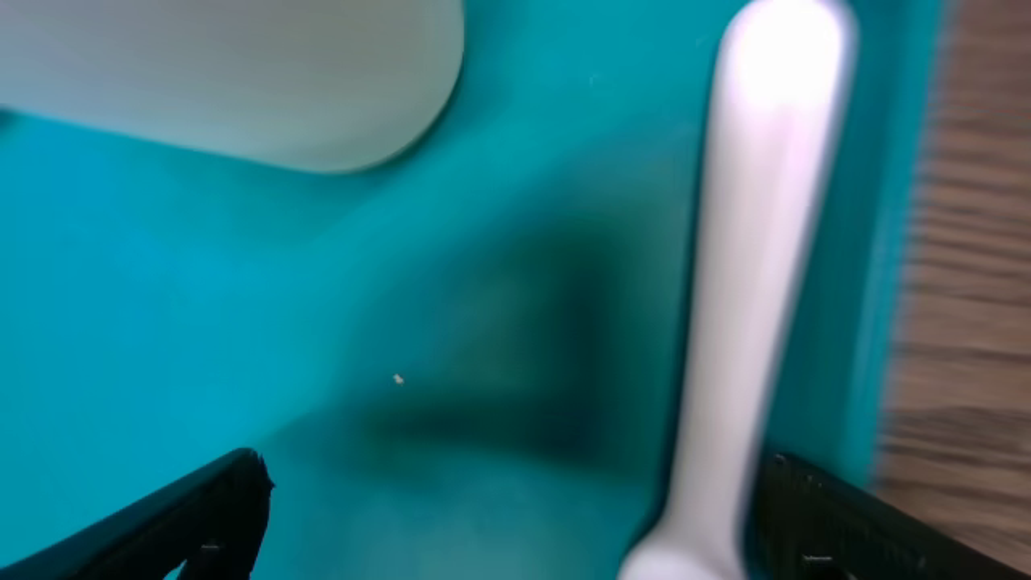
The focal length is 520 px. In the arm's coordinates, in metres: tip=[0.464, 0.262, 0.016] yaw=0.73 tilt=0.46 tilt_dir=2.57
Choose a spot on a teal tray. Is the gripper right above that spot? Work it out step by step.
Teal tray: at (231, 289)
Spot straight below the gripper: (520, 452)
Error right in the picture ≈ -0.068 m
Error up in the picture ≈ 0.034 m
Picture right, in the arm's axes = (cos(yaw), sin(yaw)) = (cos(0.73), sin(0.73)) = (0.745, 0.667)
Picture up, in the arm's axes = (-sin(yaw), cos(yaw)) = (-0.667, 0.745)
Move = error right × picture right + error up × picture up = -0.068 × (0.745, 0.667) + 0.034 × (-0.667, 0.745) = (-0.073, -0.020) m
Target = tip + move = (0.464, 0.262) + (-0.073, -0.020) = (0.391, 0.242) m
Distance to move = √((-0.073)² + (-0.020)²) = 0.076 m
Lined up (within 0.02 m)? 0.076 ≥ 0.02, so no
